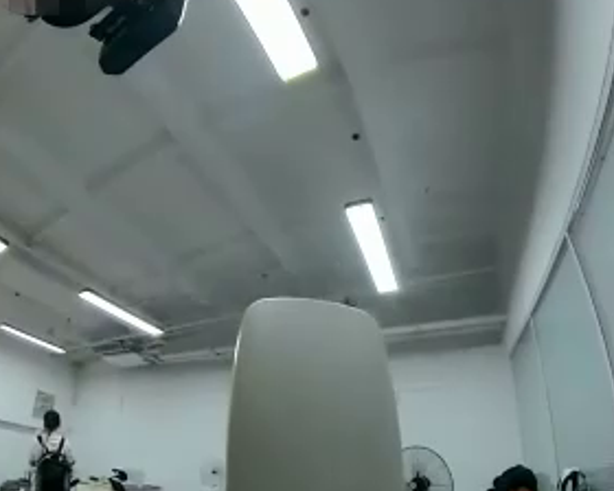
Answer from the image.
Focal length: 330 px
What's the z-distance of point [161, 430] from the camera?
413.7 centimeters
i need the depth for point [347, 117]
260.4 centimeters
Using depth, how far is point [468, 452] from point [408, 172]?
277.3 centimeters
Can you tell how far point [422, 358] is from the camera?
345.4 centimeters
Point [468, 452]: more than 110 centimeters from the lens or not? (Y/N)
Y
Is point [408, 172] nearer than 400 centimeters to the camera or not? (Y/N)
Y
